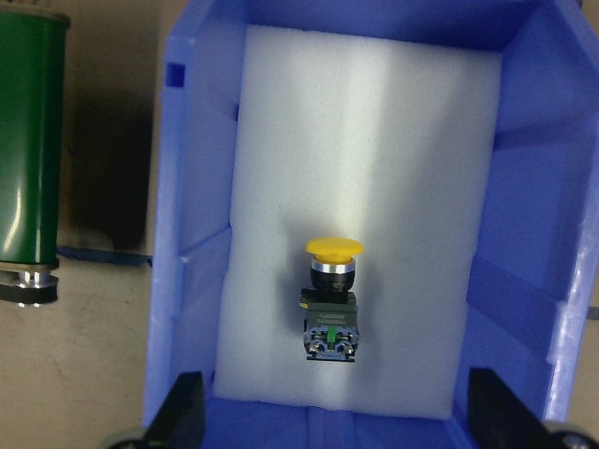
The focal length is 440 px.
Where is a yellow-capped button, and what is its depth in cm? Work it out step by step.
Location: (329, 250)
Edge pixels: (306, 248), (361, 252)
Size in the image = √((361 - 306)² + (252 - 248)²) = 55 px
Actual size ≈ 3.5 cm
Distance = focal length × actual size / size in the image = 440 × 3.5 / 55 = 28.0 cm
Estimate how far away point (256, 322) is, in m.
0.31
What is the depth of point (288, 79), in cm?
29.5
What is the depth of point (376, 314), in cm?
31.1
